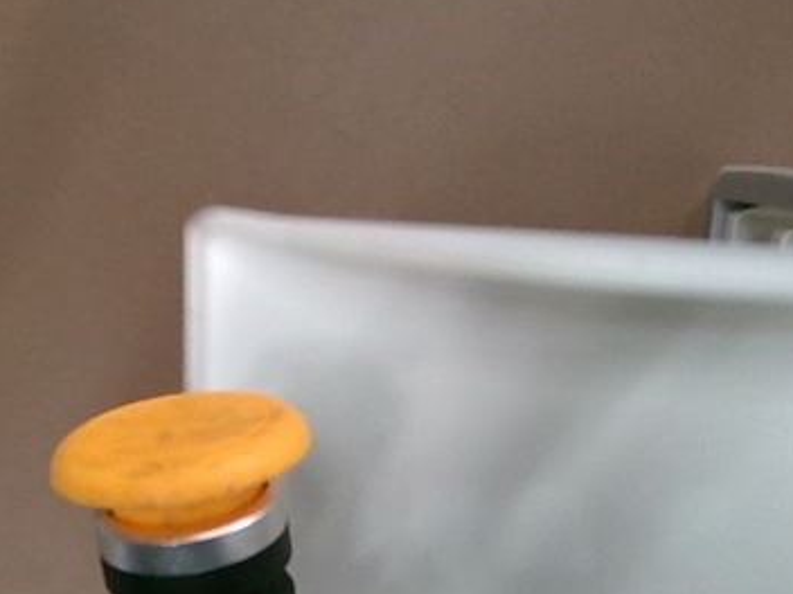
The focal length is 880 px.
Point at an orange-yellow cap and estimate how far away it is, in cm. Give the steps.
Position in the image: (176, 464)
Edges: (62, 493), (309, 432)
Apparent size = √((309 - 62)² + (493 - 432)²) = 254 px
Real size ≈ 4.0 cm
Depth = focal length × real size / apparent size = 880 × 4.0 / 254 = 13.9 cm
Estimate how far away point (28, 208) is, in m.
0.425
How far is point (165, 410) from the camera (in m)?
0.149
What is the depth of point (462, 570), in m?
0.219
